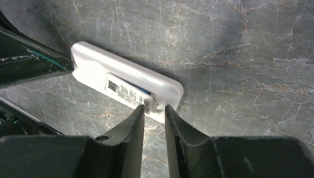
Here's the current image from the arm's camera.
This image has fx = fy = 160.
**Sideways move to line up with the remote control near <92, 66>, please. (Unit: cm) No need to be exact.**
7cm left

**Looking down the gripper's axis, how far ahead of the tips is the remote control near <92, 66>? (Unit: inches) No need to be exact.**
2in

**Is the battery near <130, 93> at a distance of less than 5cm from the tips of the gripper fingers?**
yes

